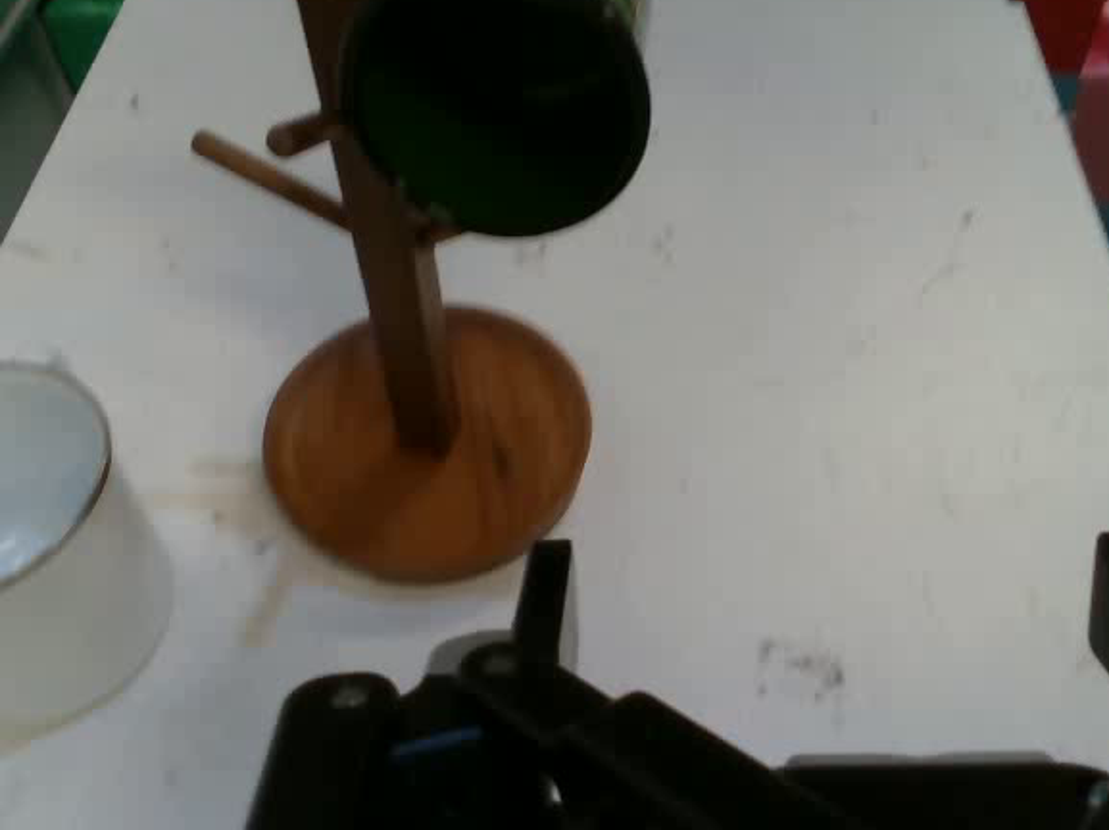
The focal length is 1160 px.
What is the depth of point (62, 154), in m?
0.692
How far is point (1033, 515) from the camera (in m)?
0.506
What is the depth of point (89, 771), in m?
0.444
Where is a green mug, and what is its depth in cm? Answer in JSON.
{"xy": [492, 87], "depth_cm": 38.8}
